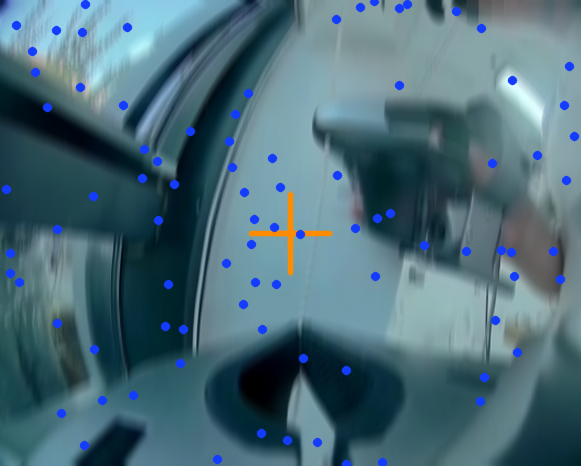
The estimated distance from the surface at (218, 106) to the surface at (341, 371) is 286 mm.
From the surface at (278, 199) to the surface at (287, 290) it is 106 mm.
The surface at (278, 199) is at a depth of 192 mm.
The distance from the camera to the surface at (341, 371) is 61 mm.
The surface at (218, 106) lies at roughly 179 mm from the camera.
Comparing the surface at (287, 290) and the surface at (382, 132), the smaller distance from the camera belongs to the surface at (382, 132).
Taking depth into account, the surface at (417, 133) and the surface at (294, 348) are 150 mm apart.
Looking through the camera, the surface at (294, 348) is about 89 mm away.
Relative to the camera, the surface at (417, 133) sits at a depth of 74 mm.
